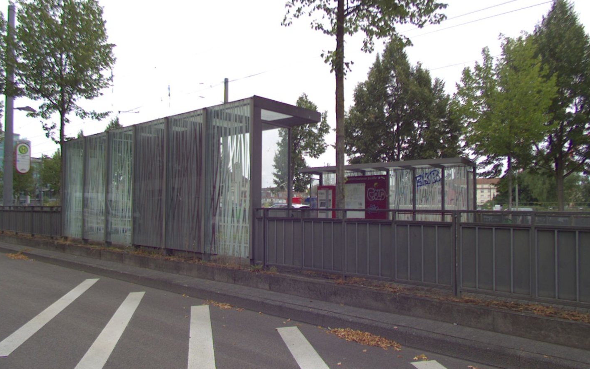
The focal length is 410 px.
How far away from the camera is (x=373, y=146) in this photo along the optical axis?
35130 millimetres

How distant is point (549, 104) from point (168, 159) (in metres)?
12.8

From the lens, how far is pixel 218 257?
7099 mm

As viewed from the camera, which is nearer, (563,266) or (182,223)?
(563,266)

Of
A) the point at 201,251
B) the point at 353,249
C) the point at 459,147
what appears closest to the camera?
the point at 353,249

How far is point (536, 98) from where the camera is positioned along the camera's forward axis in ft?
51.7

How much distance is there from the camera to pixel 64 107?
12.1 metres

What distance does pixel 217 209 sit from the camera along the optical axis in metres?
7.35

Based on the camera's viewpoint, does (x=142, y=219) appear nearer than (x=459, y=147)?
Yes

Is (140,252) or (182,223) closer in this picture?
(182,223)

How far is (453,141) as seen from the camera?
28.3 meters

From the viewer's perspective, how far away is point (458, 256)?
4.55 m

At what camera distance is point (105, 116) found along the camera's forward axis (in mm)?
12535

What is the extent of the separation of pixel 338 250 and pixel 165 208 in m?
4.00

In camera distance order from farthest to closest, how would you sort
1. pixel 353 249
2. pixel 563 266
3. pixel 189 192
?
1. pixel 189 192
2. pixel 353 249
3. pixel 563 266

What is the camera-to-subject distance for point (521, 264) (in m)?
4.12

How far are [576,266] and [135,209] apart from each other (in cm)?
772

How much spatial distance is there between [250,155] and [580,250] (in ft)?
14.2

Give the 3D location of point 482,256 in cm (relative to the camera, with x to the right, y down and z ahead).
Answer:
(193, 73, 438)

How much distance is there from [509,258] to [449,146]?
24.3m

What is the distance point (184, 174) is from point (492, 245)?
5431mm

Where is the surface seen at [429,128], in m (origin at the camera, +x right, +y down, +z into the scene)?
(8.84, -3.59, 27.84)

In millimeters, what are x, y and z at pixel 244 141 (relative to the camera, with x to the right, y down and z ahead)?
(-831, -694, 6791)
